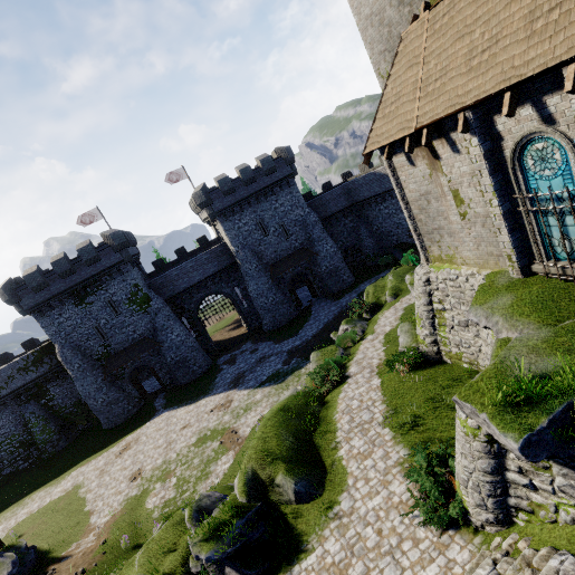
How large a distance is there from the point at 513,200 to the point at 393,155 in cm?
531

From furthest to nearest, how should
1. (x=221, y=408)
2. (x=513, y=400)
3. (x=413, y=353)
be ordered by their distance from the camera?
(x=221, y=408), (x=413, y=353), (x=513, y=400)

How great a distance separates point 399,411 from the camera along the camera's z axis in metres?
14.9

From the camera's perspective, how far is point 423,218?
14.9m

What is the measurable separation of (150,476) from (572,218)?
90.7ft

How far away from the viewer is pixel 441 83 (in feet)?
35.6

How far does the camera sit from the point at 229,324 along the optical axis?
172 feet

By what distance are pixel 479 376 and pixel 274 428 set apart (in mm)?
10437

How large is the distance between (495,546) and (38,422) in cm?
4262

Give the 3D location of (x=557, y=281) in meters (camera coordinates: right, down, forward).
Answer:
(8.01, -0.16, 10.41)

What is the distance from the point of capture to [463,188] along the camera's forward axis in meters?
12.1

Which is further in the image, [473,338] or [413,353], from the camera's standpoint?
[413,353]

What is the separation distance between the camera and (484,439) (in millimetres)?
8544

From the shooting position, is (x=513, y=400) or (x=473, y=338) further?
(x=473, y=338)

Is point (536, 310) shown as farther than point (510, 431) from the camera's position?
Yes

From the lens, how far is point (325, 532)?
12.0 meters

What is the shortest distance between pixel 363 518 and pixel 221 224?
3187cm

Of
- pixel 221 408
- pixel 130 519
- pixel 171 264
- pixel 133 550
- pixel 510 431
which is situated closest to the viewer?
pixel 510 431

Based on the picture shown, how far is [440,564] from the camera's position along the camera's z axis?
933 cm

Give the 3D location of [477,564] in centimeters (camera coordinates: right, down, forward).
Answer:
(470, 684, 876)

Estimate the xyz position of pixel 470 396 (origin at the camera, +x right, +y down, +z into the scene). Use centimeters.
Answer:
(423, 253, 817)

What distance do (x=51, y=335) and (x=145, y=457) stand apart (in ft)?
53.5

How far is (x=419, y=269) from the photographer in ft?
53.6
